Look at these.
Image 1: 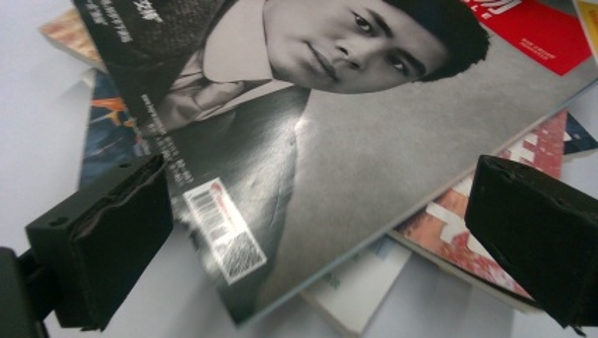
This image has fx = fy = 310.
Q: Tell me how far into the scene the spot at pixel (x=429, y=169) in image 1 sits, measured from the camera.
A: 13.3 centimeters
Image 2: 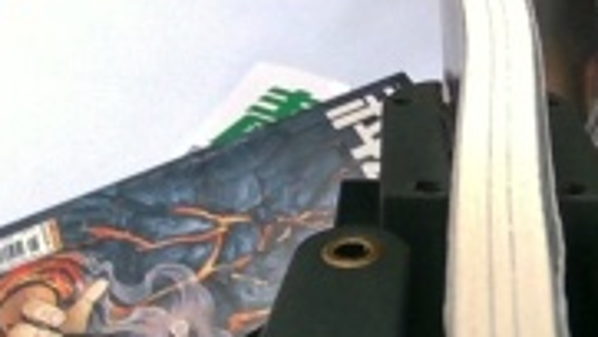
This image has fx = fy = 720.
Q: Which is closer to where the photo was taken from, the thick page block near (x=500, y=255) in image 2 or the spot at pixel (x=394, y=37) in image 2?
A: the thick page block near (x=500, y=255) in image 2
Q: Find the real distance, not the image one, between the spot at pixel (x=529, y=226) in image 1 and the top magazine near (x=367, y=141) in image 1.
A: 7.5 centimeters
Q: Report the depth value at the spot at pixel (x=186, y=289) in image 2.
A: 32.7 centimeters
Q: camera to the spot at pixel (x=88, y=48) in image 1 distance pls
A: 15.0 centimeters
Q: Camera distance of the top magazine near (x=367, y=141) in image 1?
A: 13.6 centimeters
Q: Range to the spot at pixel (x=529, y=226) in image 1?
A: 6.8 centimeters
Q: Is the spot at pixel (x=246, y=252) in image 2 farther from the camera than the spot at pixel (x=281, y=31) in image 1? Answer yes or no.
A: yes
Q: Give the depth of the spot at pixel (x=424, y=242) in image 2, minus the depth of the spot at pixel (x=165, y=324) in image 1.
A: -4.3 centimeters
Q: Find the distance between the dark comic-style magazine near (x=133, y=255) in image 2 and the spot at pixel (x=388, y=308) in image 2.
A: 29.1 centimeters
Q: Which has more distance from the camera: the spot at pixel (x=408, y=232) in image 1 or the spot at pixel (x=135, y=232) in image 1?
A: the spot at pixel (x=408, y=232) in image 1
